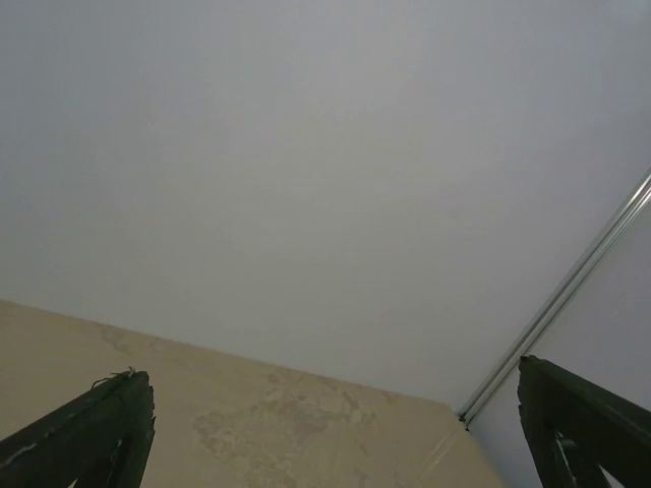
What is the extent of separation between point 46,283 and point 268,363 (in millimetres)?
405

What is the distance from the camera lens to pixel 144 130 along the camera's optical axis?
0.548m

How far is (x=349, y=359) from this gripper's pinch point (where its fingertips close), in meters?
0.782

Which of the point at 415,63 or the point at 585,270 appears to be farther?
the point at 585,270

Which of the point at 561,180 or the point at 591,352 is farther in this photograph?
the point at 591,352

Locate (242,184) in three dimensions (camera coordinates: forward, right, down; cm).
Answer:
(61.9, -13.1, -9.5)

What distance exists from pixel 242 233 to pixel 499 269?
0.553 meters

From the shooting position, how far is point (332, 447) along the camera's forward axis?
67.4 centimetres

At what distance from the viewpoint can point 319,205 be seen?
0.671 metres

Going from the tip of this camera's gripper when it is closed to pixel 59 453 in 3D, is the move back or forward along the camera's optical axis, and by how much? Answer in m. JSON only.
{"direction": "back", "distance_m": 0.030}

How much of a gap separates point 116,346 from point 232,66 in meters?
0.465

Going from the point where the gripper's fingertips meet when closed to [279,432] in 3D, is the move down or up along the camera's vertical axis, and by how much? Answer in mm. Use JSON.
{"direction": "down", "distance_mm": 271}

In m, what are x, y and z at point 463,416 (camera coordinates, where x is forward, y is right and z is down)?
(1.030, 0.356, 0.446)

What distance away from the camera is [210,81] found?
0.542m

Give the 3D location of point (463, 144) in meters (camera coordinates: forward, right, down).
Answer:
(0.690, 0.237, -0.175)

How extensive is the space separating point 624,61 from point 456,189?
0.370 metres

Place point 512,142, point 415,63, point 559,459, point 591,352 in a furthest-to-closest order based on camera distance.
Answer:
point 591,352, point 512,142, point 415,63, point 559,459

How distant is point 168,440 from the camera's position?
1.742 feet

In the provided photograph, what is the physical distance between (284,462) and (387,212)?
43.7 centimetres

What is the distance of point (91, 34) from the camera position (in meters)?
0.483

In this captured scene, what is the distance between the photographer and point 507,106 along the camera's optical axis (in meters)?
0.679

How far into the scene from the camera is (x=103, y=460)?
0.265 feet

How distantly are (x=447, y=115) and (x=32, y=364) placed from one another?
0.715 m

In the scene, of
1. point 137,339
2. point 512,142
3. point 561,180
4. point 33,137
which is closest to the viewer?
point 33,137

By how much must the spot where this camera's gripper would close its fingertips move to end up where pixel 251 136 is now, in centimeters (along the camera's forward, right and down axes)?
(49.5, -11.3, -19.5)

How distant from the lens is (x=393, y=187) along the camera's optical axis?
0.693 m

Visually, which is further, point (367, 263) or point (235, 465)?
point (367, 263)
